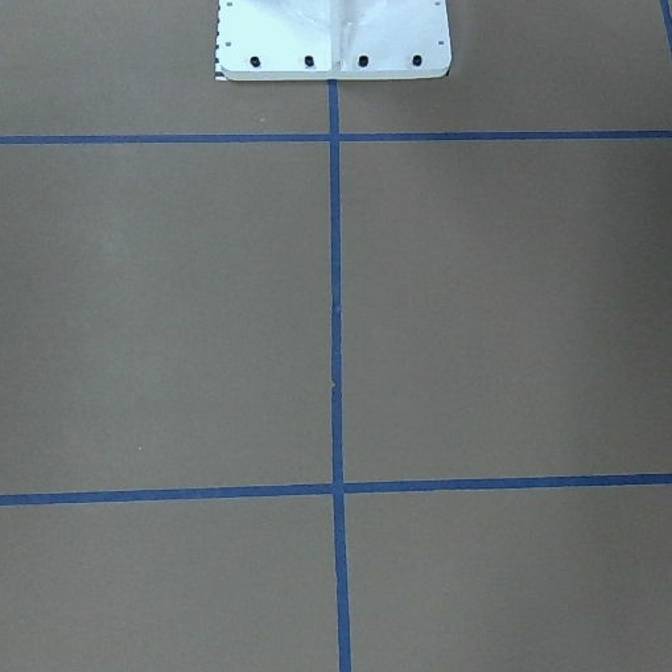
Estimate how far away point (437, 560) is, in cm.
81.1
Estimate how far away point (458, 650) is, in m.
0.780
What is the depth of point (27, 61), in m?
1.018
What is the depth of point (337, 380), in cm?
87.9
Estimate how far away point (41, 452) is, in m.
0.836
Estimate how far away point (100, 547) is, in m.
0.804
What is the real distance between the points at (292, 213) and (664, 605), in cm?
53.2
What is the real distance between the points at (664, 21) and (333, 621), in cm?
79.4
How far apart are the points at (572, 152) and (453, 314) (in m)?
0.249
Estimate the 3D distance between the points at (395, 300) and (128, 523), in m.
0.331
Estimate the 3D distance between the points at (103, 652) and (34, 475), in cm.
17.3
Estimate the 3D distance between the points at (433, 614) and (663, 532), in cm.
22.4
